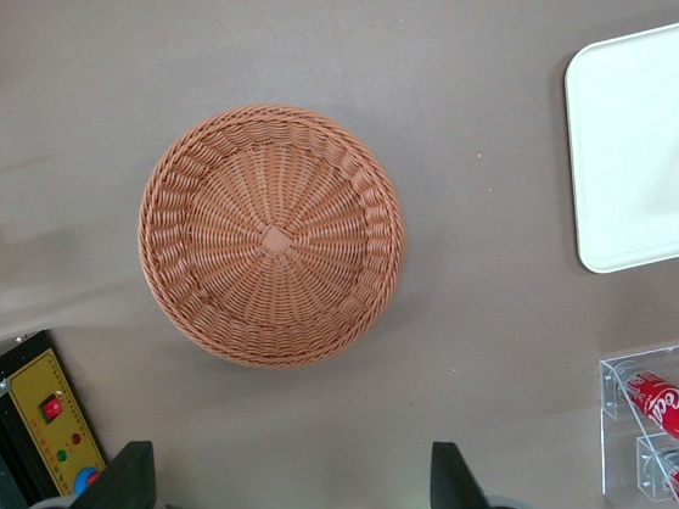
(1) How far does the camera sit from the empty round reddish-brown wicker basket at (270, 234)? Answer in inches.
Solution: 21.9
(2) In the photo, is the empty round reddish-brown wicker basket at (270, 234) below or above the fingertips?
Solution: above
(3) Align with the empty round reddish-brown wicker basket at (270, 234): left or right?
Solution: left
